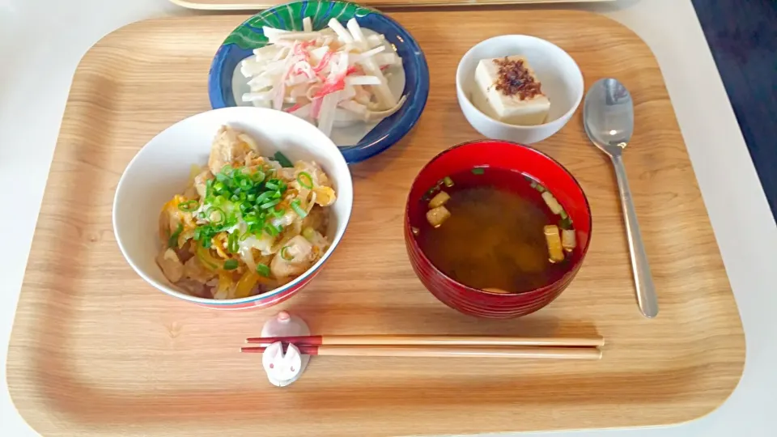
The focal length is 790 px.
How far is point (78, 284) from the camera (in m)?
0.496
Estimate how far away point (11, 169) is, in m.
0.558
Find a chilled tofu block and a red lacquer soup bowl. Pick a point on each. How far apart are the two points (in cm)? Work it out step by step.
Chilled tofu block: pixel (510, 91), depth ~ 52.3 cm
Red lacquer soup bowl: pixel (507, 163), depth ~ 49.3 cm
Difference across the image ~ 5.0 cm
Depth difference = 52.3 - 49.3 = 3.0 cm
Distance = sqrt(difference across the image**2 + depth difference**2) = sqrt(5.0**2 + 3.0**2) = 5.8 cm
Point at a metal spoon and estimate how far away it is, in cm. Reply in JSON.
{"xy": [613, 142], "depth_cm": 53.9}
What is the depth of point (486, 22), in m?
0.600
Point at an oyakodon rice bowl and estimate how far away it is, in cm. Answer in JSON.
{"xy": [233, 208], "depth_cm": 46.2}
